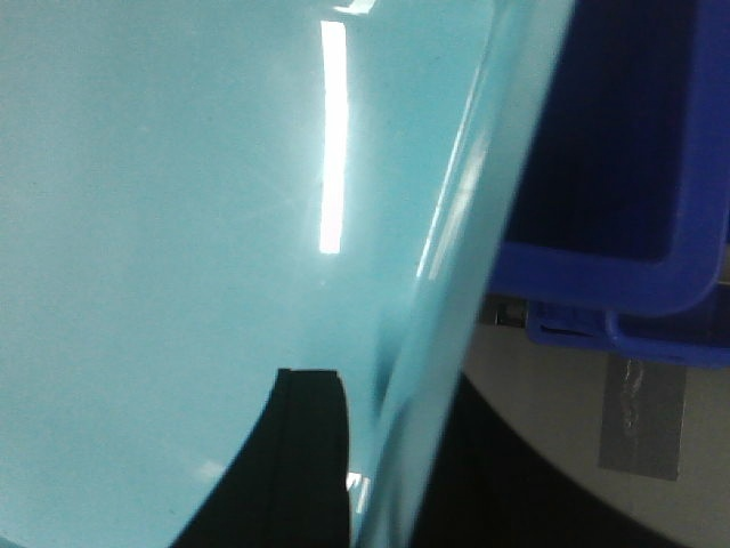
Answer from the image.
<question>pixel [400, 281] further than 9.2 in from cam
Answer yes or no.</question>
<answer>no</answer>
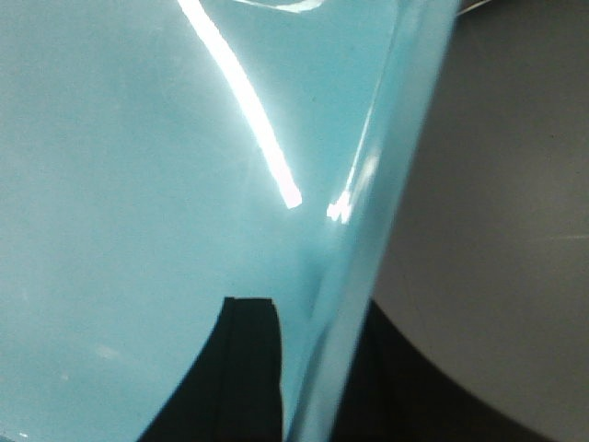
<question>pixel [140, 346] further than 3.1 in from cam
Answer yes or no.</question>
<answer>yes</answer>
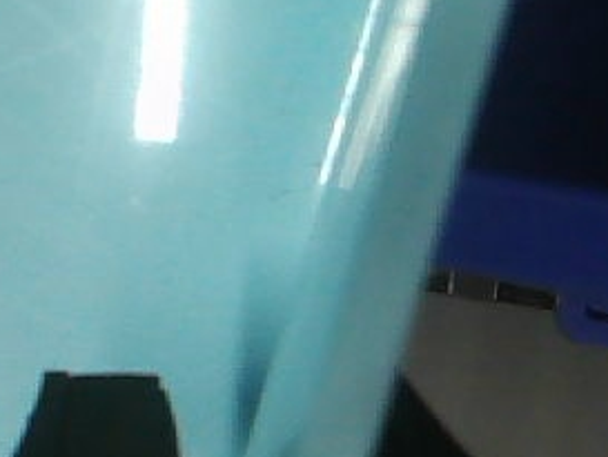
<question>pixel [226, 108] further than 10 in from cam
Answer yes or no.</question>
<answer>no</answer>
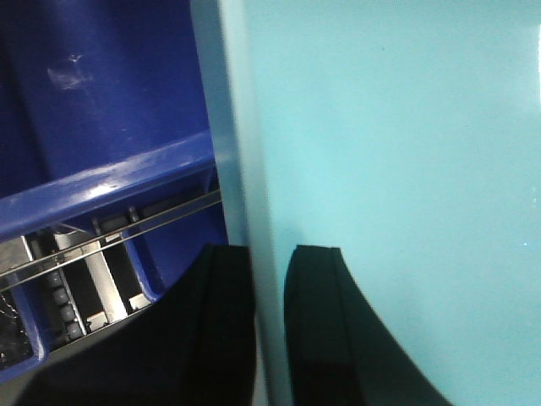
<question>the plate at [398, 168] further than 3 in from cam
Answer yes or no.</question>
<answer>yes</answer>
